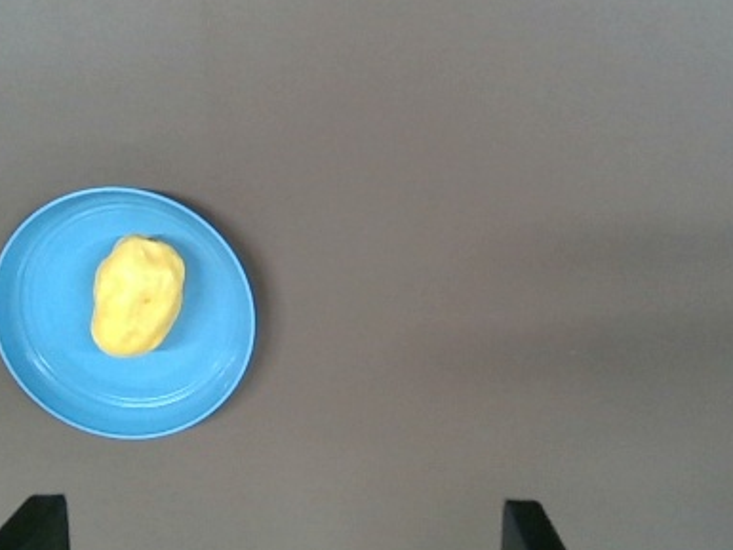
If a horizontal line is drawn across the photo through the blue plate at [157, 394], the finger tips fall below it.
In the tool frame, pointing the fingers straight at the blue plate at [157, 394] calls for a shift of 5.1 inches left and 4.1 inches down.
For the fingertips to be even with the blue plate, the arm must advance 16.0 inches.
